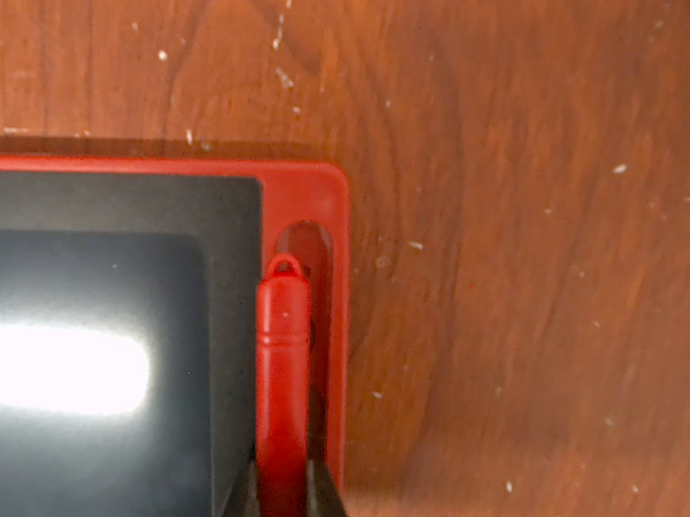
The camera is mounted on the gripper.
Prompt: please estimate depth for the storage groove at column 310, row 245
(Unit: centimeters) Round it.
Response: About 9 cm.

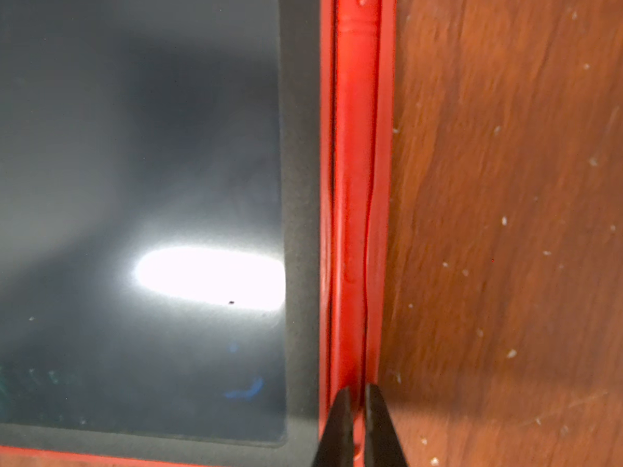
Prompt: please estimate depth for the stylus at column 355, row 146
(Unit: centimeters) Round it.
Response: About 8 cm.

